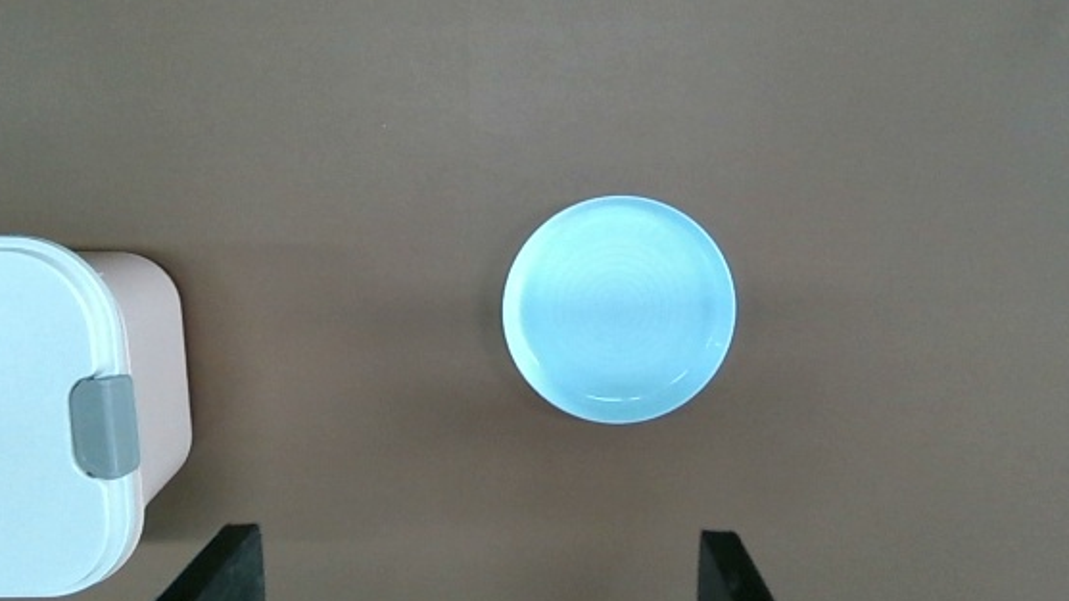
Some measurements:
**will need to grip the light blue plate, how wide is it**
That'd be about 183 millimeters.

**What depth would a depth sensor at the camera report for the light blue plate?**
I'd estimate 600 millimeters.

